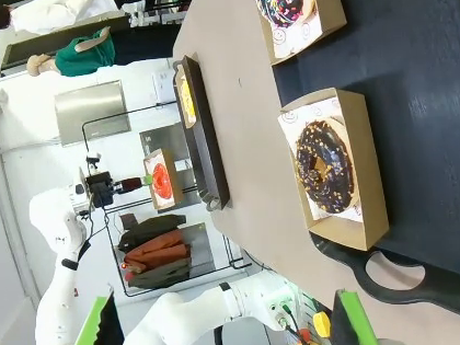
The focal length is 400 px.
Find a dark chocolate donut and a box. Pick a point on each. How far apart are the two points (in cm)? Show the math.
Dark chocolate donut: at (323, 163), depth ≈ 37.4 cm
Box: at (285, 41), depth ≈ 39.3 cm
Offset across the image ≈ 13.5 cm
Depth offset = 39.3 − 37.4 = 1.9 cm
Straight-line distance = √(offset across the image² + depth offset²) = √(13.5² + 1.9²) = 13.6 cm
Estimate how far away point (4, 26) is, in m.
2.280
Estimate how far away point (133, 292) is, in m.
4.302
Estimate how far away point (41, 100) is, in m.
4.010
